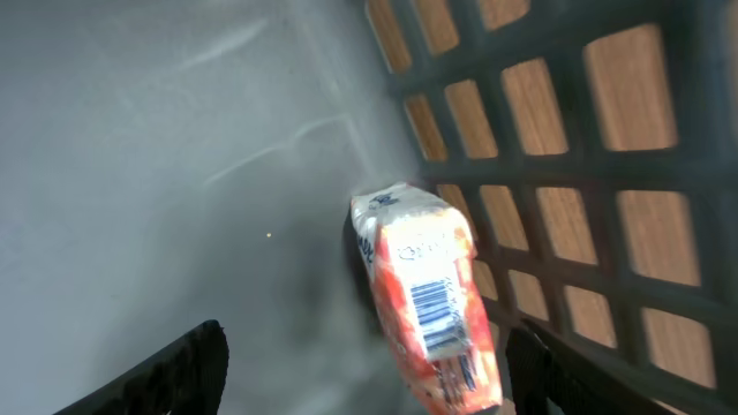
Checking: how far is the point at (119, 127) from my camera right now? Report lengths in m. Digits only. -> 0.123
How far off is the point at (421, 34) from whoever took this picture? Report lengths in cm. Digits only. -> 11.4
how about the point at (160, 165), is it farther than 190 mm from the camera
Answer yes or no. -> No.
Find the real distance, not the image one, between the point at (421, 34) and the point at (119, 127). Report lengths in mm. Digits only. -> 103
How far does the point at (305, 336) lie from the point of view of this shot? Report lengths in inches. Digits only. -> 6.2
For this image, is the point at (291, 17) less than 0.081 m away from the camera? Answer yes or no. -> No.
